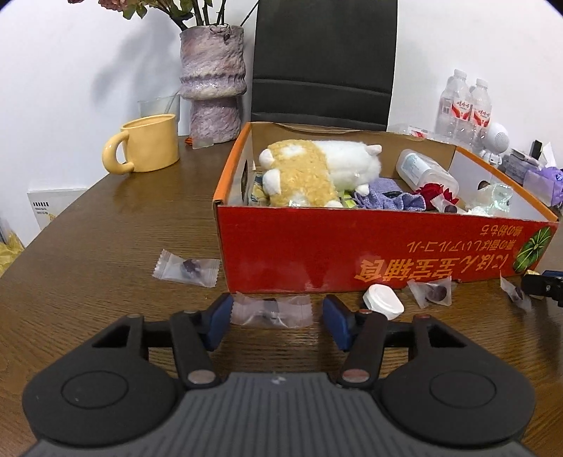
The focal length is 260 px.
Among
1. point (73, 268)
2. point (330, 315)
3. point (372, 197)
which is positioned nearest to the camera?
point (330, 315)

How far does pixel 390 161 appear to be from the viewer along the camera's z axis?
1.150 ft

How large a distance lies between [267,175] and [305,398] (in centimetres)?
16.7

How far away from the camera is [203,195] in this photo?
0.999 ft

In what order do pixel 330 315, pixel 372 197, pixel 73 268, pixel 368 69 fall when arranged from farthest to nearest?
pixel 368 69, pixel 372 197, pixel 73 268, pixel 330 315

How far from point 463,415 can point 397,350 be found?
4.42 inches

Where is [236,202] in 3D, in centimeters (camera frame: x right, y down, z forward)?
(-3.1, -2.4, 18.8)

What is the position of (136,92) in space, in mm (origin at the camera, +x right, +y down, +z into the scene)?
(-364, -363, 521)

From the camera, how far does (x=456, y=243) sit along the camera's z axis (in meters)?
0.156

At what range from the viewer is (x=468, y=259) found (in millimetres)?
168

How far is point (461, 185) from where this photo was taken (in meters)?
0.331

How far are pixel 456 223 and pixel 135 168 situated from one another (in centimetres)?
42.4

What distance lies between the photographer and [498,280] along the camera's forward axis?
0.188 metres

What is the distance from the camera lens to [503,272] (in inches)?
7.25

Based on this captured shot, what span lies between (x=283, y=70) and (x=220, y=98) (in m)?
0.130

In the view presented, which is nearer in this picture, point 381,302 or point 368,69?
point 381,302

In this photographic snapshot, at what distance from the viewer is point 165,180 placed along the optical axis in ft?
1.123

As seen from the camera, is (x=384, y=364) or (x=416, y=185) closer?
(x=384, y=364)

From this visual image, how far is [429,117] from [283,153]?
510 millimetres

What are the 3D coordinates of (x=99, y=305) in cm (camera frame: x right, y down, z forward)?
(-13.7, 5.3, 16.0)

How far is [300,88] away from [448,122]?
1.178 ft

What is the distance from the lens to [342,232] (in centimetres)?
14.7

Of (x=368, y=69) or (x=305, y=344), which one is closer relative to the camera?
(x=305, y=344)
